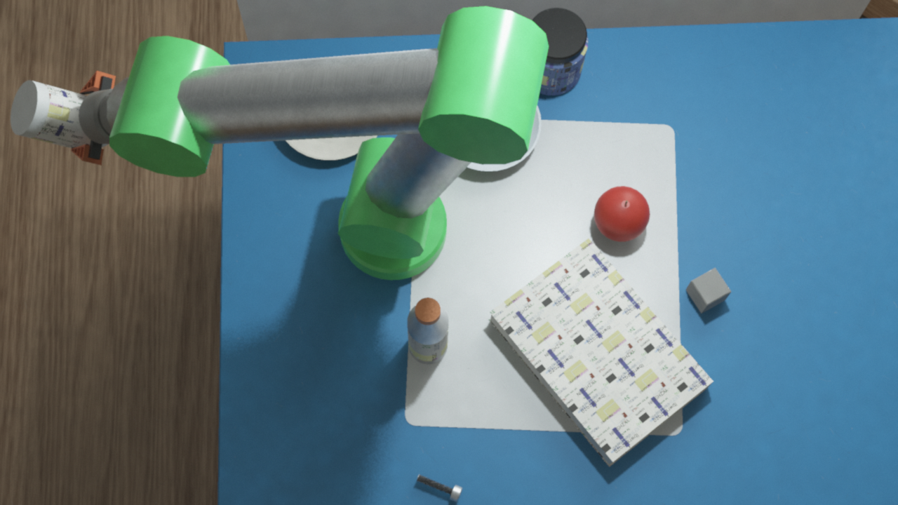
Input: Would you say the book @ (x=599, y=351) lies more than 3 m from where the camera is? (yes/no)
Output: No
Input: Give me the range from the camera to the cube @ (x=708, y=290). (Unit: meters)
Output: 1.60
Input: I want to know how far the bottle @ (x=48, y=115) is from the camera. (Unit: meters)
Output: 1.47
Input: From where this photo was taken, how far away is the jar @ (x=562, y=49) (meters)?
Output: 1.64
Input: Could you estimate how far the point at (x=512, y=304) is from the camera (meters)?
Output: 1.59
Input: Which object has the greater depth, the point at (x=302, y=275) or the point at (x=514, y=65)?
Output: point at (x=302, y=275)
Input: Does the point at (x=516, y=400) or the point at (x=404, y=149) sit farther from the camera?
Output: point at (x=516, y=400)
